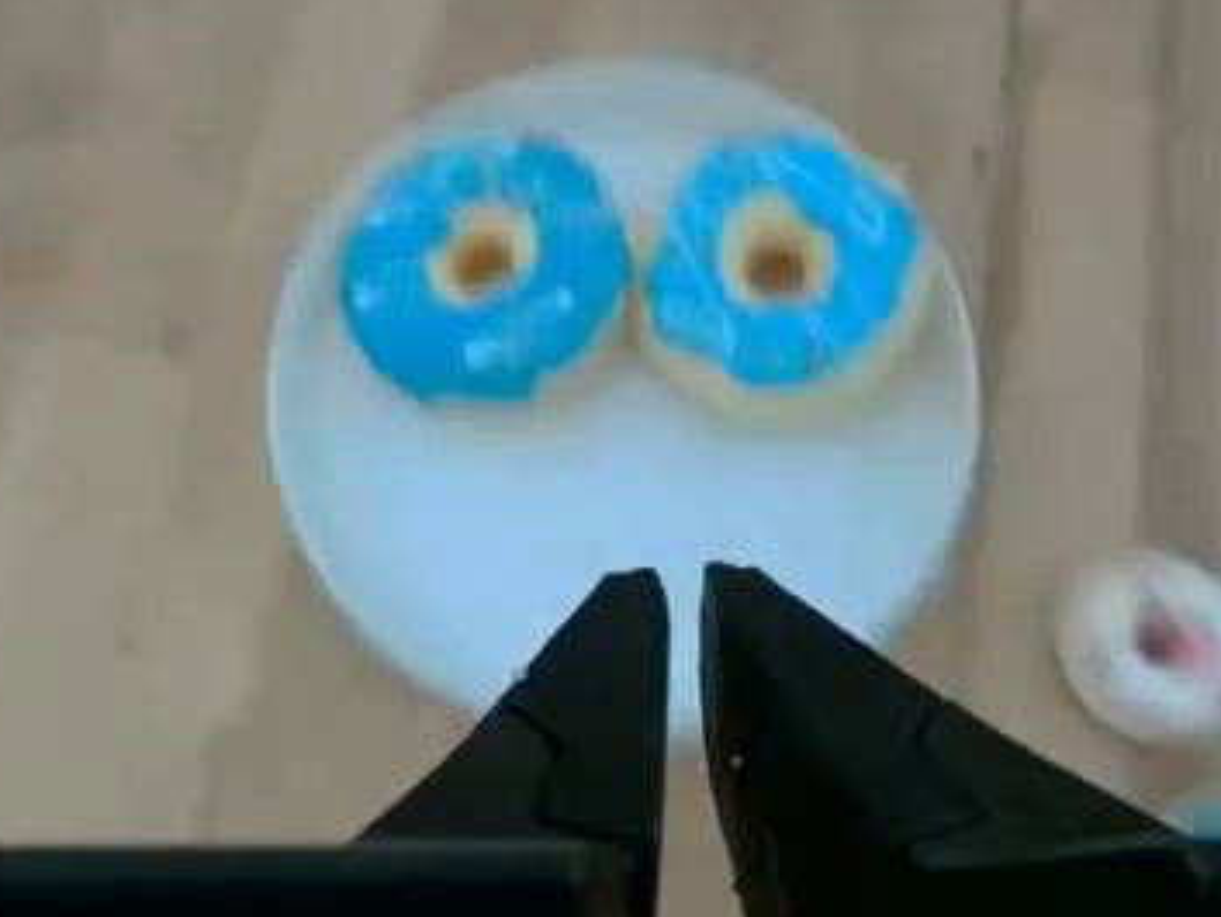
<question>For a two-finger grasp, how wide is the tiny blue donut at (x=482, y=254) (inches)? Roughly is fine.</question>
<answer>3 inches.</answer>
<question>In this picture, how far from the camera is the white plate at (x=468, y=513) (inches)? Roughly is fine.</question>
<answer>12 inches.</answer>
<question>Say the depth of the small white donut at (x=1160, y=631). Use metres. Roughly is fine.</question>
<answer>0.30 metres.</answer>
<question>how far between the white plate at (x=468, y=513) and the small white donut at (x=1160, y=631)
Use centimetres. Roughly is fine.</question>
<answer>19 centimetres.</answer>
